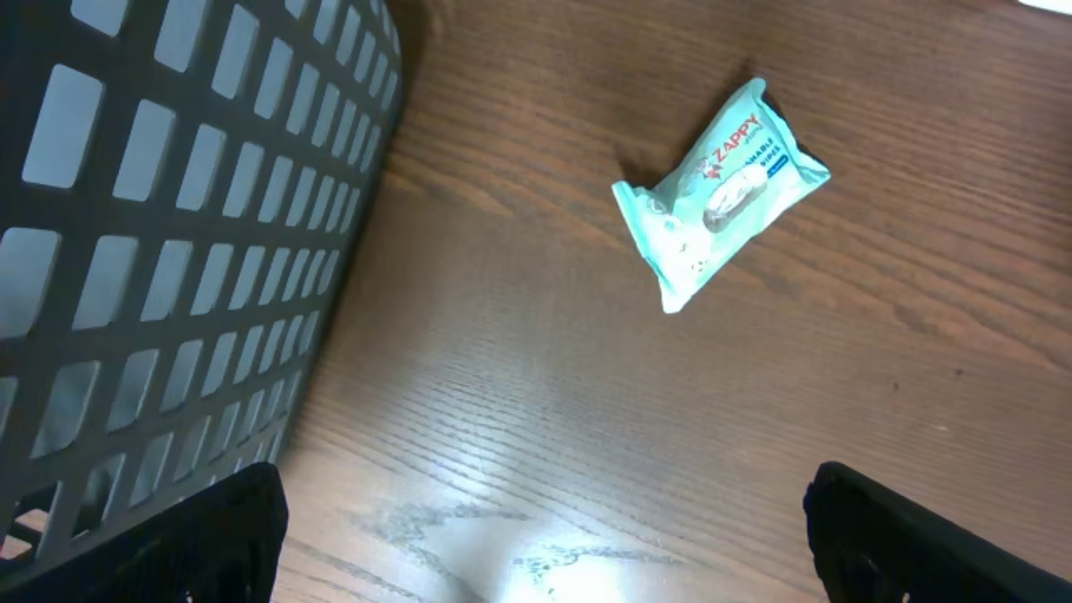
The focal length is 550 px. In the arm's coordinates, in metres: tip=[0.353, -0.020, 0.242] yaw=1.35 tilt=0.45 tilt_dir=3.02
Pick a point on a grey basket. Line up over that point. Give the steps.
Grey basket: pixel (198, 114)
Spot straight below the gripper: (558, 353)
Error right in the image ≈ -0.103 m
Error up in the image ≈ 0.088 m
Image right, in the arm's axes = (cos(yaw), sin(yaw)) = (cos(1.35), sin(1.35)) = (0.219, 0.976)
Image up, in the arm's axes = (-sin(yaw), cos(yaw)) = (-0.976, 0.219)
Move = error right × image right + error up × image up = -0.103 × (0.219, 0.976) + 0.088 × (-0.976, 0.219) = (-0.108, -0.081) m
Target = tip + move = (0.353, -0.020) + (-0.108, -0.081) = (0.245, -0.101) m
Distance to move = √((-0.108)² + (-0.081)²) = 0.135 m
Lined up to begin with (within 0.02 m)? 0.135 ≥ 0.02, so no
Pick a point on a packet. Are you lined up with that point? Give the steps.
Packet: pixel (746, 175)
Spot straight below the gripper: (558, 353)
Error right in the image ≈ 0.103 m
Error up in the image ≈ 0.104 m
Image right, in the arm's axes = (cos(yaw), sin(yaw)) = (cos(1.35), sin(1.35)) = (0.219, 0.976)
Image up, in the arm's axes = (-sin(yaw), cos(yaw)) = (-0.976, 0.219)
Move = error right × image right + error up × image up = 0.103 × (0.219, 0.976) + 0.104 × (-0.976, 0.219) = (-0.079, 0.123) m
Target = tip + move = (0.353, -0.020) + (-0.079, 0.123) = (0.274, 0.103) m
Distance to move = √((-0.079)² + 0.123²) = 0.146 m
Lined up (within 0.02 m)? 0.146 ≥ 0.02, so no
